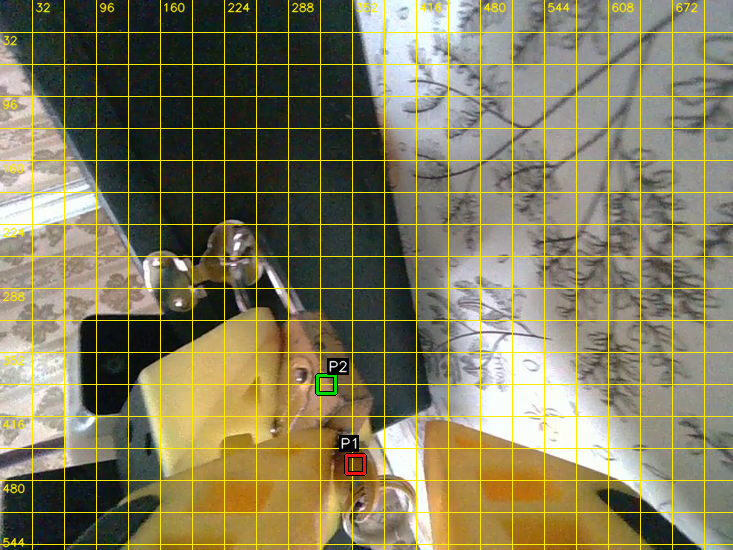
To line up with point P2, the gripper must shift left.
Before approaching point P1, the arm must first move 4 mm left and 14 mm down.
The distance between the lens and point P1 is 106 mm.
